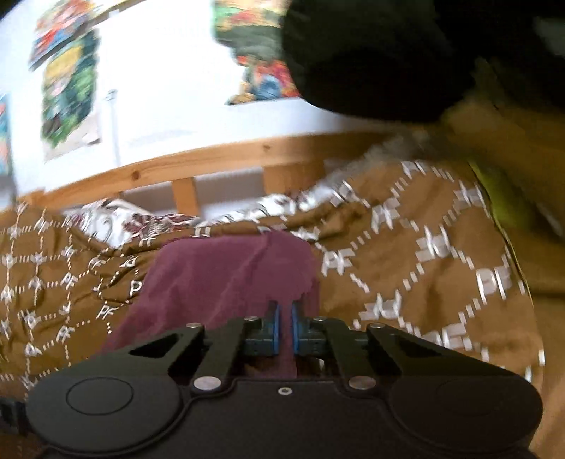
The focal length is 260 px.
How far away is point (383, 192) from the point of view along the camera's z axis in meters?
0.28

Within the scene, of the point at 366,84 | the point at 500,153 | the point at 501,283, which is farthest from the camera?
the point at 500,153

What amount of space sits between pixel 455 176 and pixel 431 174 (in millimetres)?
28

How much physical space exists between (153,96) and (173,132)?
0.373ft

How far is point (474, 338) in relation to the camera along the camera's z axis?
0.13 m

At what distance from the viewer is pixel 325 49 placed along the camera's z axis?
0.733 feet

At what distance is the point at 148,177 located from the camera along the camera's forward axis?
1.657 feet

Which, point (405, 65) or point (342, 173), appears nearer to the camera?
point (405, 65)

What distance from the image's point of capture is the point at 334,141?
488mm

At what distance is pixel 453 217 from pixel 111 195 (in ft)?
2.14

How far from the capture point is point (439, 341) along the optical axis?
5.63 inches

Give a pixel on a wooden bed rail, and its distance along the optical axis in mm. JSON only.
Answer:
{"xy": [219, 162], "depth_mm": 500}

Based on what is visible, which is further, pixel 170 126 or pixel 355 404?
pixel 170 126

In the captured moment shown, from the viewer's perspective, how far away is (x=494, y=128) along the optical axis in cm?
29.1

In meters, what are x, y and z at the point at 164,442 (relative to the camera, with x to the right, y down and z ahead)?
(-0.024, 0.038, 0.036)

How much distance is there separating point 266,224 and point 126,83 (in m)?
0.56

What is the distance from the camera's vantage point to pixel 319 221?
31.5 centimetres

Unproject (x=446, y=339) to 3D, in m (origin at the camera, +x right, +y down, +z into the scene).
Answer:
(0.104, 0.063, 0.140)
